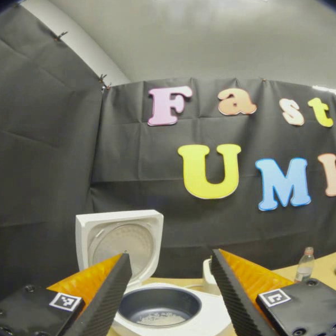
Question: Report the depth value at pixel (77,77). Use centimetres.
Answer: It's 93.0 centimetres away.

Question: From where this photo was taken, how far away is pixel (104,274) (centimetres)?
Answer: Depth: 10.2 centimetres.

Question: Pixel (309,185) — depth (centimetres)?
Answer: It's roughly 78.9 centimetres from the lens.

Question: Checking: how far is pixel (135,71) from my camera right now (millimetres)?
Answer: Looks like 2541 millimetres.

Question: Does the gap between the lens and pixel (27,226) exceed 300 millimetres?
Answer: Yes

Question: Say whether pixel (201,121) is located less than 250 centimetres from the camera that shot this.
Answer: Yes

